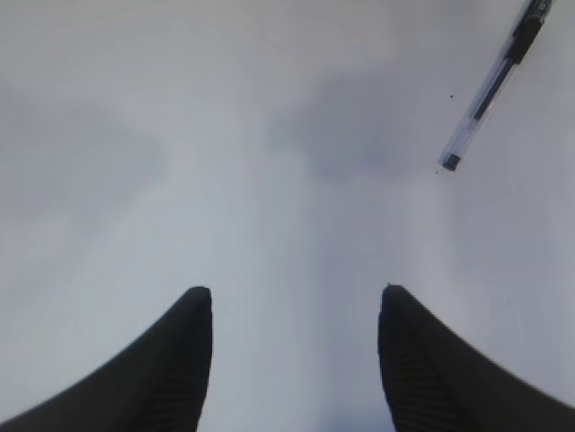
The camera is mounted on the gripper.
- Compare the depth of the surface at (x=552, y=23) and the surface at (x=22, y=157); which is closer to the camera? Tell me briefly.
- That's the surface at (x=22, y=157).
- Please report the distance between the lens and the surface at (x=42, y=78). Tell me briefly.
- I'd say 26.2 cm.
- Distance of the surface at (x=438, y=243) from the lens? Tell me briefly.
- 29.5 cm.
